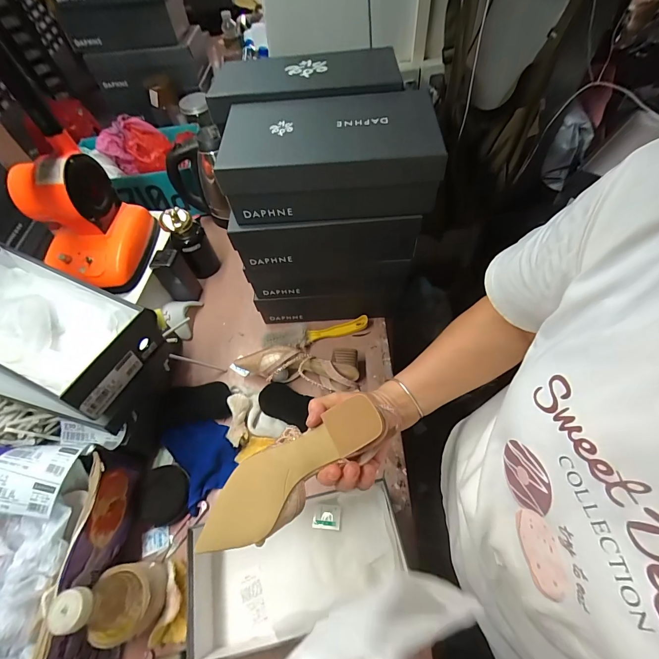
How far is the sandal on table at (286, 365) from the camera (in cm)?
66.6
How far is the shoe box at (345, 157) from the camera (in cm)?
50.3
